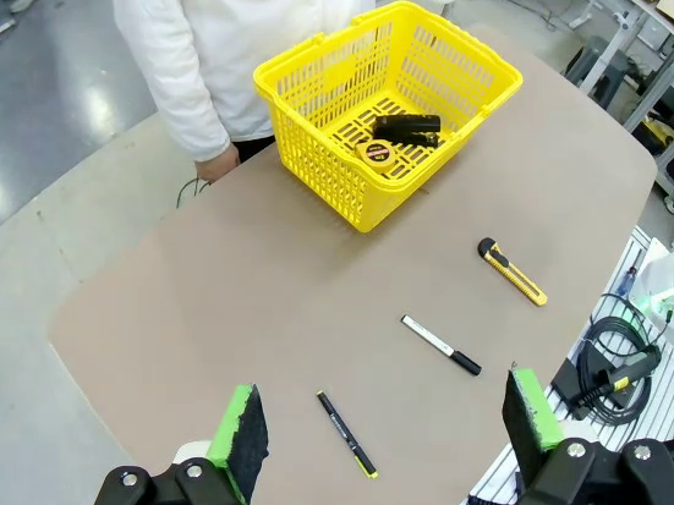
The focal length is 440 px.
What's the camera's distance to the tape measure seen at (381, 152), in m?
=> 0.729 metres
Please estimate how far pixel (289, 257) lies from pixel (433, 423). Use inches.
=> 12.3 inches
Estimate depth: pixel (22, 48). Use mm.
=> 1953 millimetres
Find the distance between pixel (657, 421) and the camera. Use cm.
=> 73.3 centimetres
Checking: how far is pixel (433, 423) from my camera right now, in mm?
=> 563 millimetres
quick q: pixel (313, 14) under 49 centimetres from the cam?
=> no
